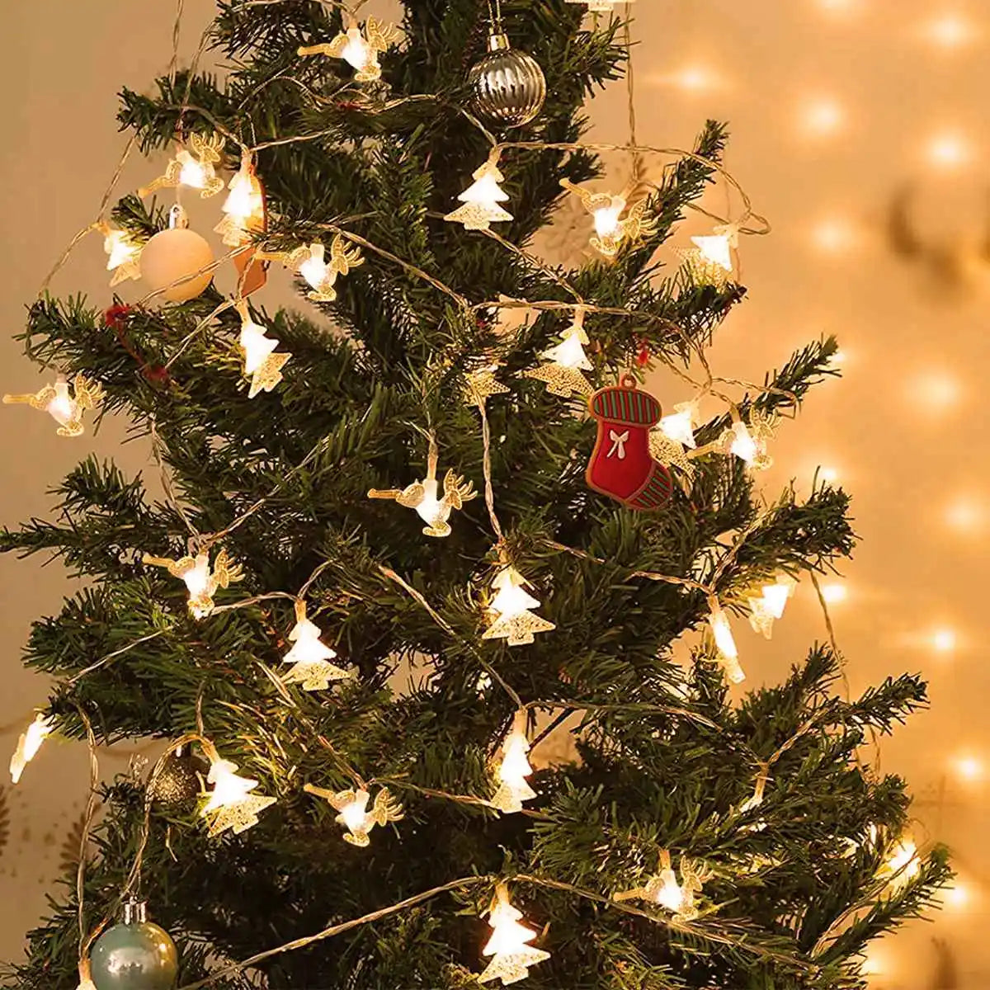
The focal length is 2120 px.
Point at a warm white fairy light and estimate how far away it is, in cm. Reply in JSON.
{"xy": [200, 577], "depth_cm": 137.8}
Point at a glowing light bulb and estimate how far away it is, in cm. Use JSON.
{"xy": [514, 769], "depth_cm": 138.0}
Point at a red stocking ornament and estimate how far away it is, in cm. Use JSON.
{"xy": [627, 447], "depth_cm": 144.9}
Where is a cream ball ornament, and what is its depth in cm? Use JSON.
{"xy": [176, 261], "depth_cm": 144.8}
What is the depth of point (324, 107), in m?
1.45
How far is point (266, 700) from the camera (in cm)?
140.8
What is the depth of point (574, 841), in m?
1.36
